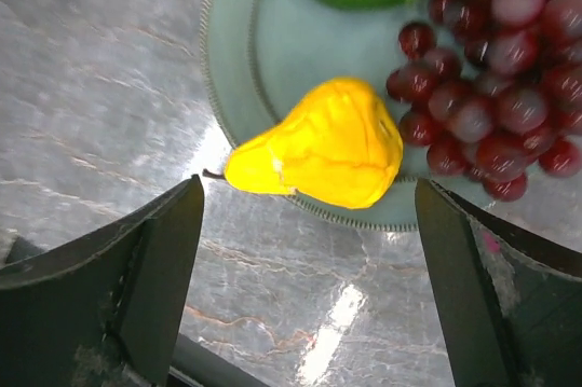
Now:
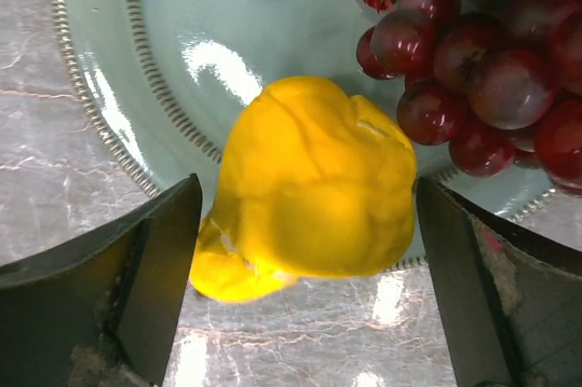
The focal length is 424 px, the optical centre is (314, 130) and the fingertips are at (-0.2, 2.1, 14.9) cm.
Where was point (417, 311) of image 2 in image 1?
[370, 273]
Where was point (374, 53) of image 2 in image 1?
[398, 81]
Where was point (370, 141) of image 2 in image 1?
[381, 134]
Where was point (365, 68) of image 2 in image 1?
[389, 91]
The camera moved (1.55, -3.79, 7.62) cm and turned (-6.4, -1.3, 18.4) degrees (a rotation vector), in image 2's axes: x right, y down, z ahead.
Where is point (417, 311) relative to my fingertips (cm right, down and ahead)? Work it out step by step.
Match in image 1: (370, 273)
Lens distortion: small
Corrected for the turn = (370, 273) rotated by (6.4, 1.3, -18.4) degrees = (412, 198)
Shift in y = 198 − 311 = -113 px
Pixels from centre = 198 − 130 = 68 px
Depth = (focal length × move down − pixels from centre × move ahead) ÷ shift = (424 × (-3.79) − 68 × 7.62) ÷ (-113) = (-1606.96 − 518.16) ÷ (-113) = -2125.12 ÷ (-113) = 18.8 cm
Right of the camera = (x − centre x) × depth ÷ focal length = (417 − 314) × 18.8 ÷ 424 = 4.6 cm
Down from the camera = (y − centre y) × depth ÷ focal length = (311 − 130) × 18.8 ÷ 424 = 8.0 cm
From the fingertips = (right, down, depth) − fingertips = (4.6, 8.0, 18.8) − (-0.2, 2.1, 14.9) = (4.8, 5.9, 3.9) cm
Would the fingertips close on that exact spot? no
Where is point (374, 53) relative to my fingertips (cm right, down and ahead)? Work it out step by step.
Match in image 1: (398, 81)
Lens distortion: small
Corrected for the turn = (398, 81) rotated by (6.4, 1.3, -18.4) degrees = (382, 6)
Shift in y = 6 − 53 = -47 px
Pixels from centre = 6 − 130 = -124 px
Depth = (focal length × move down − pixels from centre × move ahead) ÷ shift = (424 × (-3.79) − (-124) × 7.62) ÷ (-47) = (-1606.96 − (-944.88)) ÷ (-47) = -662.08 ÷ (-47) = 14.1 cm
Right of the camera = (x − centre x) × depth ÷ focal length = (374 − 314) × 14.1 ÷ 424 = 2.0 cm
Down from the camera = (y − centre y) × depth ÷ focal length = (53 − 130) × 14.1 ÷ 424 = -2.6 cm
From the fingertips = (right, down, depth) − fingertips = (2.0, -2.6, 14.1) − (-0.2, 2.1, 14.9) = (2.2, -4.7, -0.8) cm
Would the fingertips close on that exact spot? no
